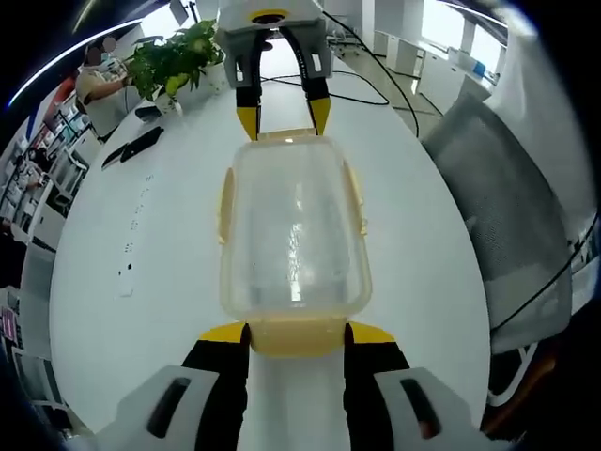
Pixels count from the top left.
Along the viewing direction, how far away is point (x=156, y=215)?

It's roughly 29.9 centimetres from the lens.

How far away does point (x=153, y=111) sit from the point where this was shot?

Approximately 46.5 centimetres.

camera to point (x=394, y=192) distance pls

The depth is 28.1 centimetres.

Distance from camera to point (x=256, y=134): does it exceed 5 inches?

yep

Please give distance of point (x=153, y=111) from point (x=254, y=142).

Looks like 64.6 centimetres.

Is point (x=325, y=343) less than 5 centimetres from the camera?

nope

